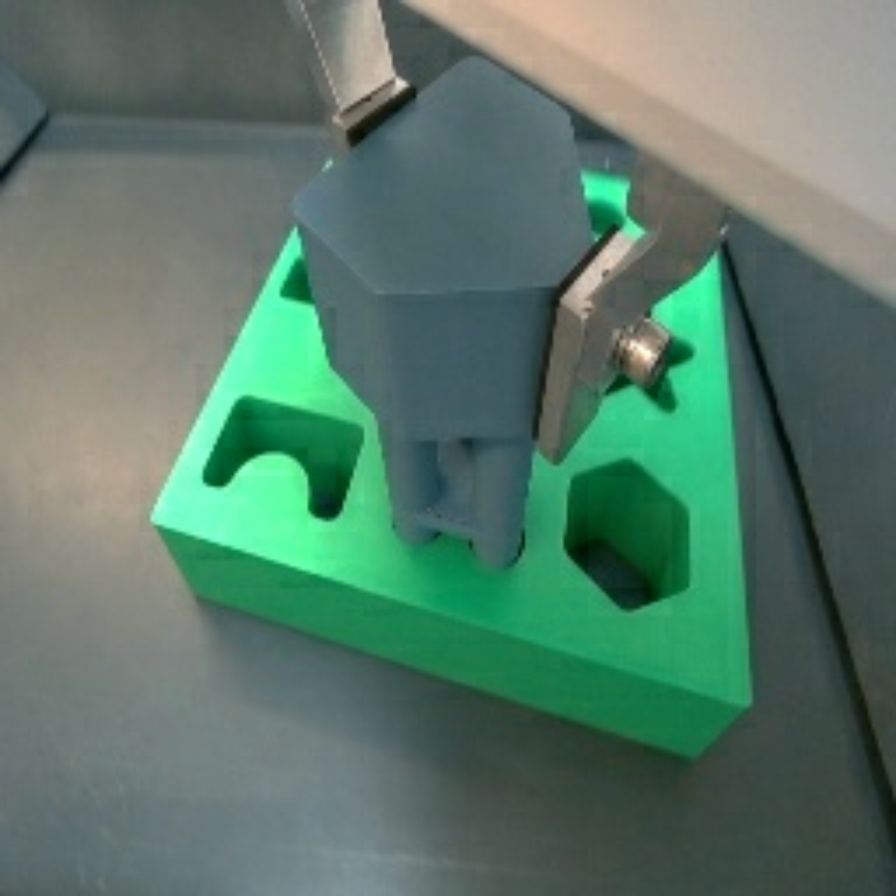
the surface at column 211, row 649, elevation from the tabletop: 0.0 inches
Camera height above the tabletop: 9.0 inches
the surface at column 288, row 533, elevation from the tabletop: 1.9 inches
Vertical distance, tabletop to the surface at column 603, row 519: 0.7 inches
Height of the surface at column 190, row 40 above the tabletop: 1.7 inches
